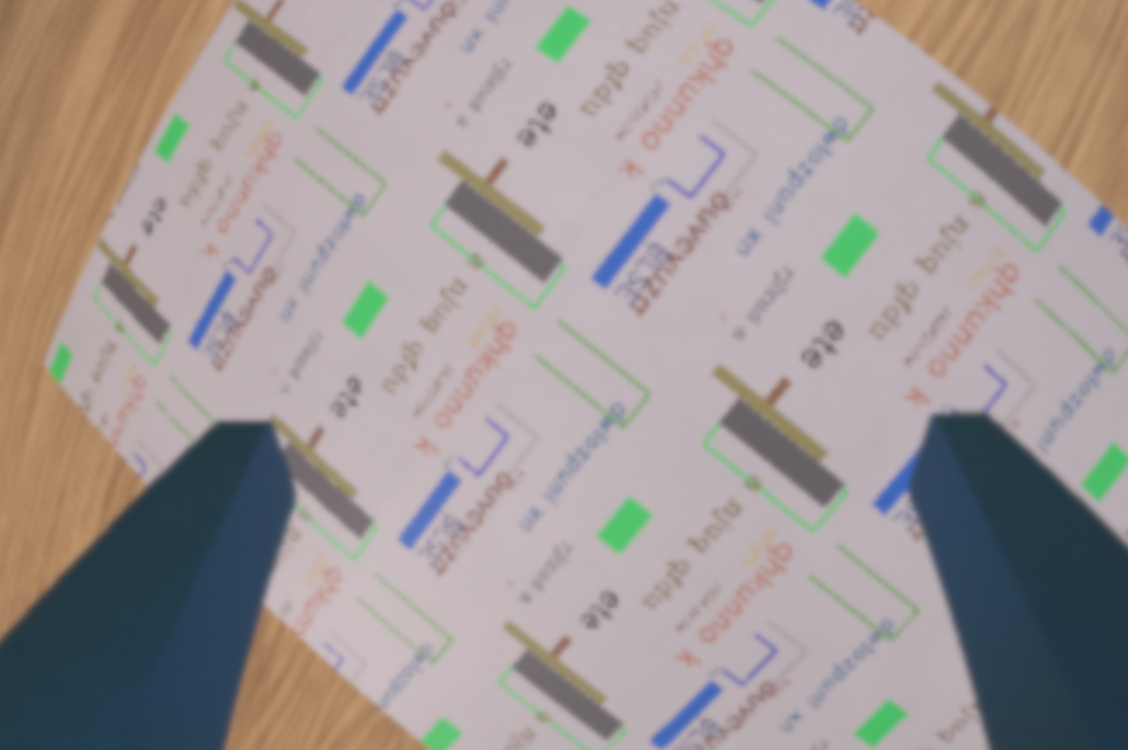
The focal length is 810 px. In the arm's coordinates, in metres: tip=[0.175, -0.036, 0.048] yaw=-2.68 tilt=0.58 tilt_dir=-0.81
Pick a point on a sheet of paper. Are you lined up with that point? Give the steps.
Sheet of paper: at (640, 355)
Where the gripper would land: (679, 376)
Gap right in the picture ≈ -0.009 m
Gap up in the picture ≈ 0.004 m
Picture right, in the arm's axes = (cos(yaw), sin(yaw)) = (cos(-2.68), sin(-2.68)) = (-0.895, -0.445)
Picture up, in the arm's axes = (-sin(yaw), cos(yaw)) = (0.445, -0.895)
Move = gap right × picture right + gap up × picture up = -0.009 × (-0.895, -0.445) + 0.004 × (0.445, -0.895) = (0.010, 0.000) m
New position = tip + move = (0.175, -0.036) + (0.010, 0.000) = (0.185, -0.036) m
Distance to move = √(0.010² + 0.000²) = 0.010 m
Lined up (within 0.02 m)? 0.010 < 0.02, so yes
